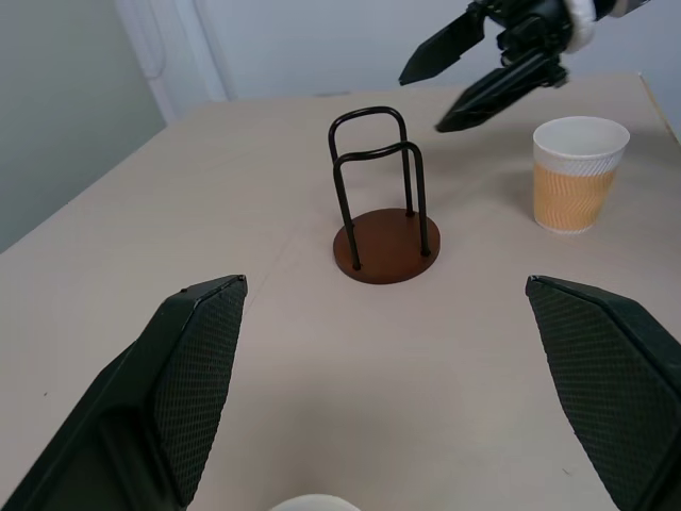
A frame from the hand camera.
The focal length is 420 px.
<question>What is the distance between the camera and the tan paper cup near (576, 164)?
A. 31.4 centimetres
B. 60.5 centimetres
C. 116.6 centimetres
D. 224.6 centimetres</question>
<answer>A</answer>
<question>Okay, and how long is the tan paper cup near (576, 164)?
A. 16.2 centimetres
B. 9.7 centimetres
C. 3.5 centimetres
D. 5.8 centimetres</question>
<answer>B</answer>
